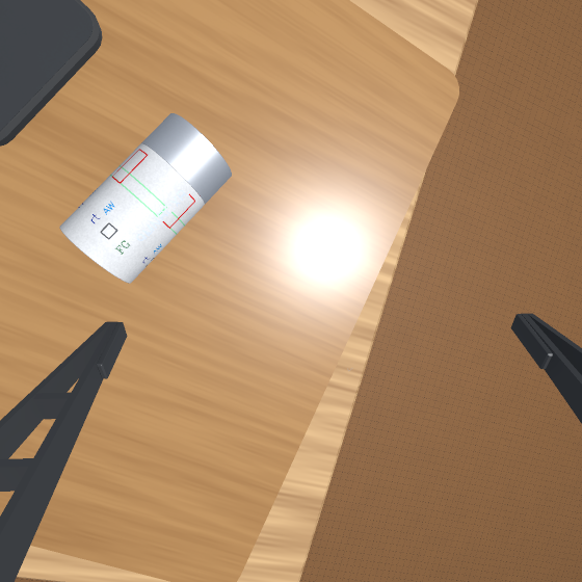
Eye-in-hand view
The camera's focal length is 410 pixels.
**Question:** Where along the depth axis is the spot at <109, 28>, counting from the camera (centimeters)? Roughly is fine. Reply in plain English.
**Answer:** The spot at <109, 28> is at a depth of 17 cm.

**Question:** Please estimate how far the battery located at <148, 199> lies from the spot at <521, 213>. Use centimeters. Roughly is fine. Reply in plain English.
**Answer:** The straight-line distance between the battery located at <148, 199> and the spot at <521, 213> is 140 cm.

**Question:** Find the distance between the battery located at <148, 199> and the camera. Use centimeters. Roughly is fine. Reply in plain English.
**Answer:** The picture puts the battery located at <148, 199> at a depth of 15 cm.

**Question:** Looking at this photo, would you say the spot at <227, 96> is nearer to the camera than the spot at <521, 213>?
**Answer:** yes

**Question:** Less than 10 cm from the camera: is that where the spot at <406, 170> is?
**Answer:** no

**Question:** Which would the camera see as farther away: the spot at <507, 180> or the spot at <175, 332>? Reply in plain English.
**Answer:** Of the spot at <507, 180> and the spot at <175, 332>, the camera is farther from the spot at <507, 180>.

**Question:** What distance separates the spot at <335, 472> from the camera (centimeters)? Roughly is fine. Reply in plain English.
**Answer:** In camera coordinates, the spot at <335, 472> has a depth of 120 cm.

